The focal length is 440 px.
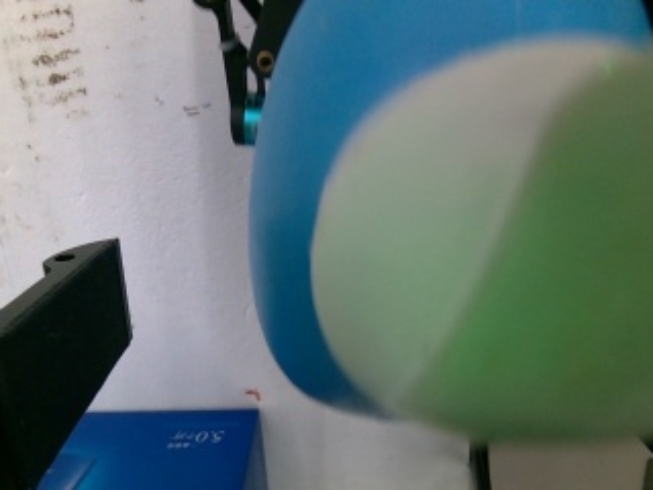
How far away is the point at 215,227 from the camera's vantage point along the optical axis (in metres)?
0.27

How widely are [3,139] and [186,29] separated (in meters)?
0.13

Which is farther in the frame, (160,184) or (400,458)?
(400,458)

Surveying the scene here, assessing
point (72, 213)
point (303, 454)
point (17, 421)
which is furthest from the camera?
point (303, 454)

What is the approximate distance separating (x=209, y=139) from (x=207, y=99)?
0.91 inches

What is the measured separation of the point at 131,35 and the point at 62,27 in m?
0.04

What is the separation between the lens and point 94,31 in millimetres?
242

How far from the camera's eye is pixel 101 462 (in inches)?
9.96

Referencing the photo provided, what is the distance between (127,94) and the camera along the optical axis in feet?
0.82

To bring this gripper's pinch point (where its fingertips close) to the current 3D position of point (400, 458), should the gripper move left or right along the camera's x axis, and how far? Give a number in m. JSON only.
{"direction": "right", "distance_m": 0.050}

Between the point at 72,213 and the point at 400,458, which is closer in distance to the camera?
the point at 72,213

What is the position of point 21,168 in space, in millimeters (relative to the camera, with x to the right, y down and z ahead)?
(-188, -47, 260)

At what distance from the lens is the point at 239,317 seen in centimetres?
28.7

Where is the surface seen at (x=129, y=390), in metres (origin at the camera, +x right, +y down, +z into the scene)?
(-0.137, 0.101, 0.298)

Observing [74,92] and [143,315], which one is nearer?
[74,92]

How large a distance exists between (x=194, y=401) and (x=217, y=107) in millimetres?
196

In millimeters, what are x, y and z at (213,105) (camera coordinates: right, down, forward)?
(-66, -81, 254)

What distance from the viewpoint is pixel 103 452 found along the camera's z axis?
261 mm

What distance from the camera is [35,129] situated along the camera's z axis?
25.4 cm

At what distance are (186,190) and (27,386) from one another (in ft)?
0.71

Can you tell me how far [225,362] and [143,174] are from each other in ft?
0.44

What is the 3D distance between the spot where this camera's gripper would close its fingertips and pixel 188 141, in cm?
18.1

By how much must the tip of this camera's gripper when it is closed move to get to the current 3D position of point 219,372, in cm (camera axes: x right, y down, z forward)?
(-7.5, 7.9, 18.3)

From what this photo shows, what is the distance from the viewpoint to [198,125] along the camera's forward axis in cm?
25.7

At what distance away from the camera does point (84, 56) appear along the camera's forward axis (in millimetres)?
245

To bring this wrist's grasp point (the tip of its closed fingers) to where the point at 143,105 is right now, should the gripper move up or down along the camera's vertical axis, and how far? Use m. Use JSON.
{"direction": "up", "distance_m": 0.090}

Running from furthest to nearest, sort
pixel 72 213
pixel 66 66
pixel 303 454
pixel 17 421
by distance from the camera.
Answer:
pixel 303 454 > pixel 72 213 > pixel 66 66 > pixel 17 421
